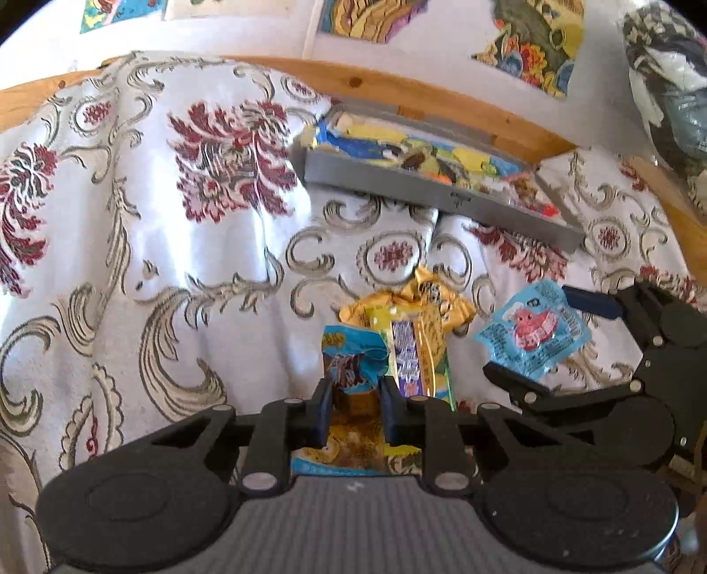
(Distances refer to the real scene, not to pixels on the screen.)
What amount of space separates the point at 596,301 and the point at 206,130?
386 millimetres

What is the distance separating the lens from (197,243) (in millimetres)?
225

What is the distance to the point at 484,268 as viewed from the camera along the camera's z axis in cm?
31.2

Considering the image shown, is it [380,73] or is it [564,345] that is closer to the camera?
[564,345]

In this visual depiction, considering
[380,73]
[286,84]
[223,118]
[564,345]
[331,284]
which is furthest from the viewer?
[380,73]

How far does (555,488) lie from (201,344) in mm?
189

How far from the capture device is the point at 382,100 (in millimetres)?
478

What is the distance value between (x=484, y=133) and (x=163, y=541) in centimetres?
65.7

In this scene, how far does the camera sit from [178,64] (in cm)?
27.9

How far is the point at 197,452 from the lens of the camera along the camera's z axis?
66mm

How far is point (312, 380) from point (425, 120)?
50.4 centimetres

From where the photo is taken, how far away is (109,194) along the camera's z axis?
19.4 centimetres

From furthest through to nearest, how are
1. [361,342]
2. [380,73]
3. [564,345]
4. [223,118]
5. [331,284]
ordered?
[380,73]
[223,118]
[331,284]
[564,345]
[361,342]

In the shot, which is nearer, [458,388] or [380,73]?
[458,388]

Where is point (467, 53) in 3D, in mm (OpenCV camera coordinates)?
(216, -492, 468)

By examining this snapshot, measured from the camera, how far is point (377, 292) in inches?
10.23

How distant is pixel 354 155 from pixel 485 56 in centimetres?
39.6

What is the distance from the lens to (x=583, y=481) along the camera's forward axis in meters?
0.047

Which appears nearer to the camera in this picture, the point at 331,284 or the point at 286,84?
the point at 331,284

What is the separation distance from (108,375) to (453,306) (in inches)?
9.76

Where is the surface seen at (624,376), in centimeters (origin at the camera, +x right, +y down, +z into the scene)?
(27.5, 7.2, 24.7)

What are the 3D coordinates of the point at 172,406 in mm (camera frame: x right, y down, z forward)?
(-93, 51, 141)

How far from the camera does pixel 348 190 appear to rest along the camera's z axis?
0.355 m
